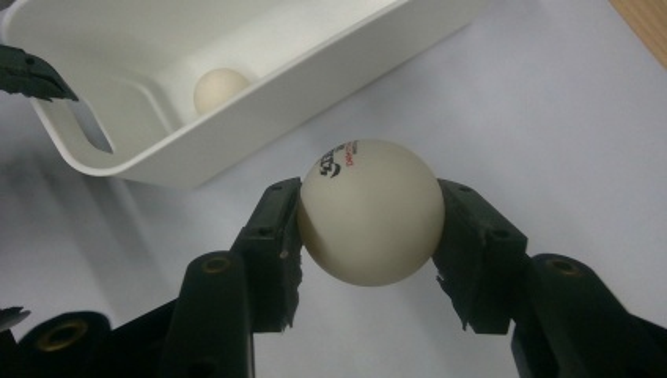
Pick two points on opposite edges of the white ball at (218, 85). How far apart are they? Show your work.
Physical size ≈ 3.3 cm
Edges: (195, 102), (237, 72)
Size in pixels = √((237 - 195)² + (102 - 72)²) = 52 px
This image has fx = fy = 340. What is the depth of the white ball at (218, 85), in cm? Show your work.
Distance from the camera = focal length × physical size / size in pixels = 340 × 3.3 / 52 = 21.6 cm
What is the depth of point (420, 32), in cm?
21.1
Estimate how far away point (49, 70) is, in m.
0.136
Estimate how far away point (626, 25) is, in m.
0.268
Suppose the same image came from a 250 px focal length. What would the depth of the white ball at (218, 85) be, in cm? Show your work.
Distance from the camera = focal length × physical size / size in pixels = 250 × 3.3 / 52 = 15.9 cm
